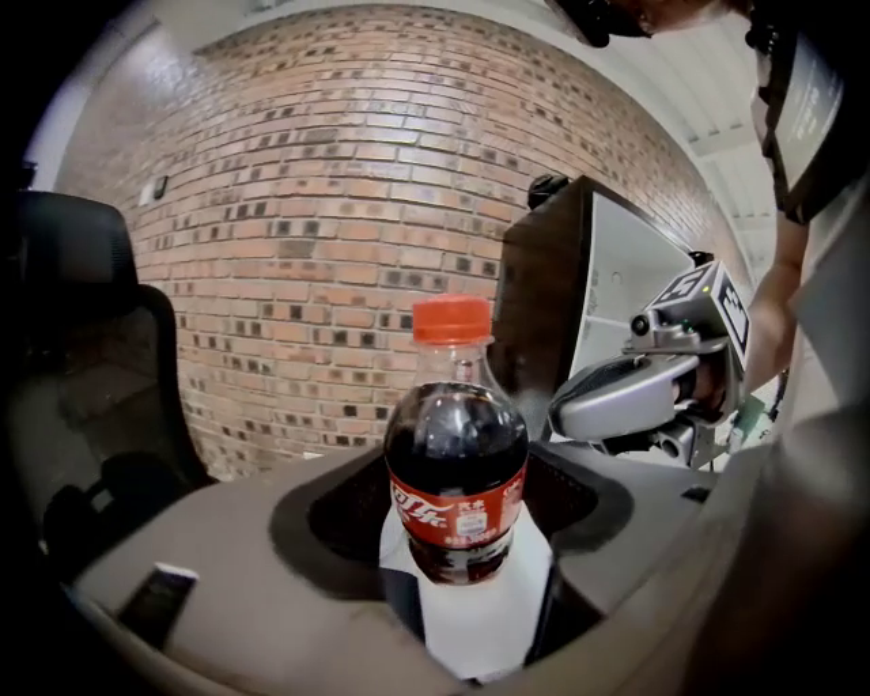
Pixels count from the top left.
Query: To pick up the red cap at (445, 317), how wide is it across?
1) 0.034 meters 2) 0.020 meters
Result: 2
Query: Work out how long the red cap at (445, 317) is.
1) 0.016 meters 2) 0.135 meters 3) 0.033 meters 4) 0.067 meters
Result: 3
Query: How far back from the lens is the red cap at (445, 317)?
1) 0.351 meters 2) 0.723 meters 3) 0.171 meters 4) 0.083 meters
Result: 4
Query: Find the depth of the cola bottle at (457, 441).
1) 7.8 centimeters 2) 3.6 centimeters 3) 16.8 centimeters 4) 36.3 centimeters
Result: 1
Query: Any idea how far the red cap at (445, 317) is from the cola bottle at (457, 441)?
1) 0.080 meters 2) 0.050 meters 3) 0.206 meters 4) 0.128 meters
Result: 2
